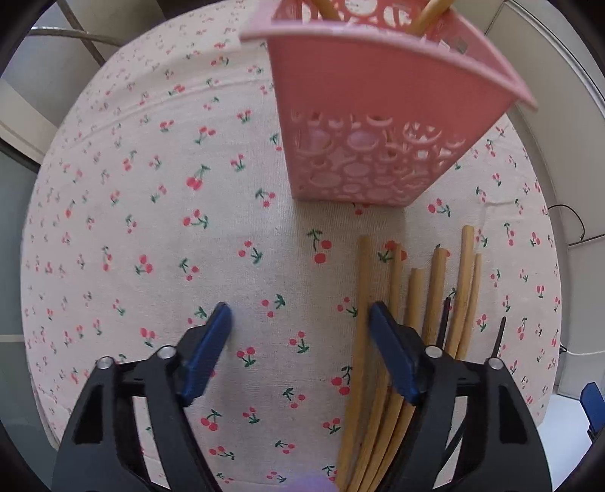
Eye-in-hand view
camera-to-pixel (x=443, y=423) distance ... 4.1 cm
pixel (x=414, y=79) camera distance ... 3.9 cm
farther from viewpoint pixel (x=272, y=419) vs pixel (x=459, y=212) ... pixel (x=459, y=212)
